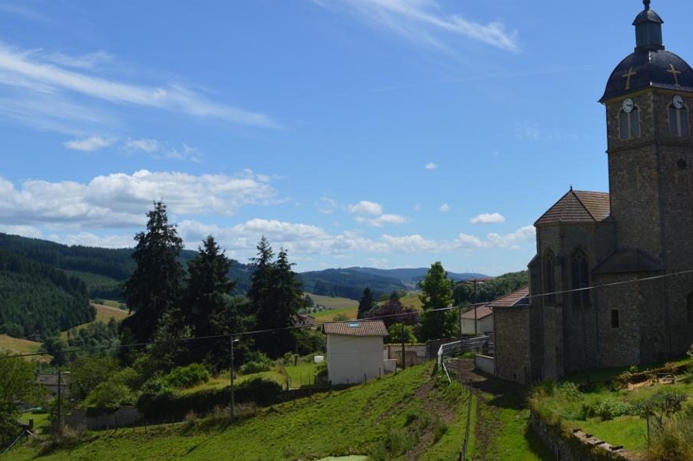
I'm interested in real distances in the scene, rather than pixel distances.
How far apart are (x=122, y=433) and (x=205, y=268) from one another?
16.5 meters

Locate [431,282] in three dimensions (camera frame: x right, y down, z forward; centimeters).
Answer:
(783, 471, 6753)

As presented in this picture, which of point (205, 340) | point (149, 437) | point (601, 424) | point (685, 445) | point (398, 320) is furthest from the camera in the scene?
point (398, 320)

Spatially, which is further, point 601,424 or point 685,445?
point 601,424

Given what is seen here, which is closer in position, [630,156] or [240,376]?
[630,156]

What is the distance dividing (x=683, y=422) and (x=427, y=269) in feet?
169

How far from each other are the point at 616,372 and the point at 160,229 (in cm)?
4264

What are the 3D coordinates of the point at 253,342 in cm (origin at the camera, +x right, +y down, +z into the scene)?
(-715, 869, 5966)

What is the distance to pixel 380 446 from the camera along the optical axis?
32055mm

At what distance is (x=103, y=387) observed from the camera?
51786 millimetres

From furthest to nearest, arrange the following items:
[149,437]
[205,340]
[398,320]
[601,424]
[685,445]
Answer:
[398,320], [205,340], [149,437], [601,424], [685,445]

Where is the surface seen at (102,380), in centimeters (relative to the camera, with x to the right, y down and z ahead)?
(-1717, 1058, 5584)

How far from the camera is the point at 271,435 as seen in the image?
40.8m

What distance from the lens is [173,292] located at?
64012mm

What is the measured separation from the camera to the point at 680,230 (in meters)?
36.7

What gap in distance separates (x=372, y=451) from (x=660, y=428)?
16658 mm

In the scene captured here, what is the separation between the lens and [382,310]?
76508 mm

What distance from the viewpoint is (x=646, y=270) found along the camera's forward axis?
35.8 metres

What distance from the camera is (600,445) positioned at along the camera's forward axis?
63.2ft

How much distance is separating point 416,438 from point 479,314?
31.4 m

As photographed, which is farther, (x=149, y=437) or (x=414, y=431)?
(x=149, y=437)

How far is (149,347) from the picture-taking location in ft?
198

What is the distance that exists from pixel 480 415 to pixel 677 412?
43.5ft
